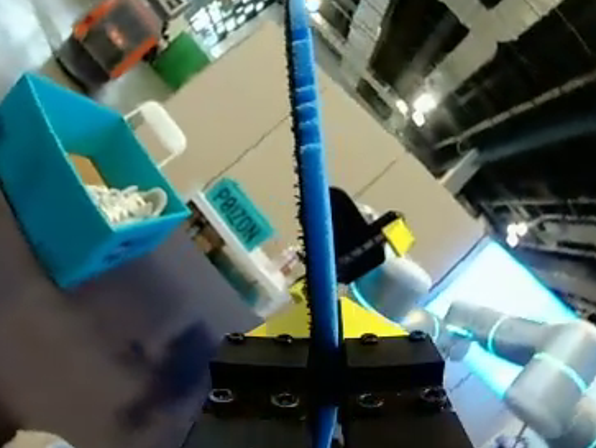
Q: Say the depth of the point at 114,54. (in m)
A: 2.985 m
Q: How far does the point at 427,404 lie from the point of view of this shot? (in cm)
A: 6.9 cm
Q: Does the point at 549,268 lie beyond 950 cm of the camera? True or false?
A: false
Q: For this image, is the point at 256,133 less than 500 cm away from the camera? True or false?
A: true
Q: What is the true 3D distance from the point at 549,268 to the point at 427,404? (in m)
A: 8.547 m
